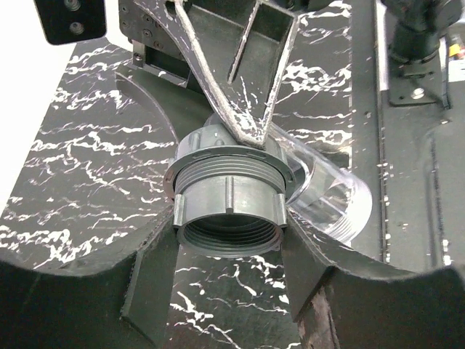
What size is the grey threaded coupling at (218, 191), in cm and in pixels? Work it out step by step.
Physical size ≈ 6.1 cm
Opposite edges: (165, 176), (285, 210)
Size in pixels = √((285 − 165)² + (210 − 176)²) = 125 px
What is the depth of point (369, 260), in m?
0.081
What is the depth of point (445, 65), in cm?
40.9
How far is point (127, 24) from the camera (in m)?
0.177
